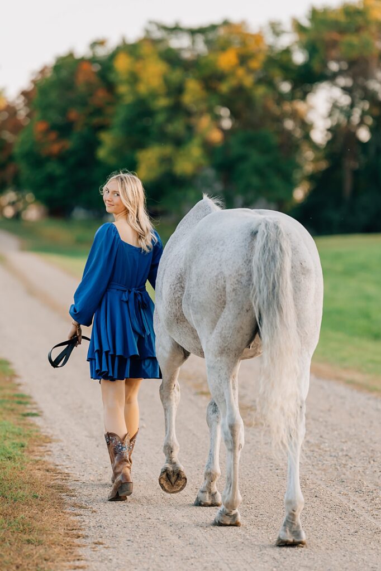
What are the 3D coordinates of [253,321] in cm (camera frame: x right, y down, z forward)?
(36, 21, 883)

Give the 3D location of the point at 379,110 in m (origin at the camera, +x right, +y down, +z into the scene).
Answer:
(9.77, -9.07, 79.50)

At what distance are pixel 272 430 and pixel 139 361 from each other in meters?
2.76

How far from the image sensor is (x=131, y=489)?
1020 centimetres

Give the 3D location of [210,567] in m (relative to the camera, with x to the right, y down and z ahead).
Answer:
(0.10, 1.45, 7.91)

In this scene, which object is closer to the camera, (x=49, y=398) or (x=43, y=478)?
(x=43, y=478)

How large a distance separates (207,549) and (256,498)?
212 centimetres

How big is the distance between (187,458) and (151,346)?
1.88 meters

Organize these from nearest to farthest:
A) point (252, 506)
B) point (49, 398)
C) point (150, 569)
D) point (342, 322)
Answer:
1. point (150, 569)
2. point (252, 506)
3. point (49, 398)
4. point (342, 322)

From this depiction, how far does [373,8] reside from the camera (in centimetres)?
7787

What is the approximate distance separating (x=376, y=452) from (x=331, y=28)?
68.1 meters

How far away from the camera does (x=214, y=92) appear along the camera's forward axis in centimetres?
7969

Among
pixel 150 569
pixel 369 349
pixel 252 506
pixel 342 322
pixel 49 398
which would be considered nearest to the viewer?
pixel 150 569

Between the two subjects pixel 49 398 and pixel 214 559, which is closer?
pixel 214 559

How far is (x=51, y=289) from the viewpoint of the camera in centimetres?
4131

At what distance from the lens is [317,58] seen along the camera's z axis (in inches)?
3120

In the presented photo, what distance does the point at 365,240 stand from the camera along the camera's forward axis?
2440 inches

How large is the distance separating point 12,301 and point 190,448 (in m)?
23.5

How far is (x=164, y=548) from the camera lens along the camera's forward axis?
845 centimetres

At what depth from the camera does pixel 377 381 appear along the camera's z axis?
69.8 ft

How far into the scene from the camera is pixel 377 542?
348 inches

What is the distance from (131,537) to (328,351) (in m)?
17.9

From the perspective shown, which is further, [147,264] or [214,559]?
[147,264]
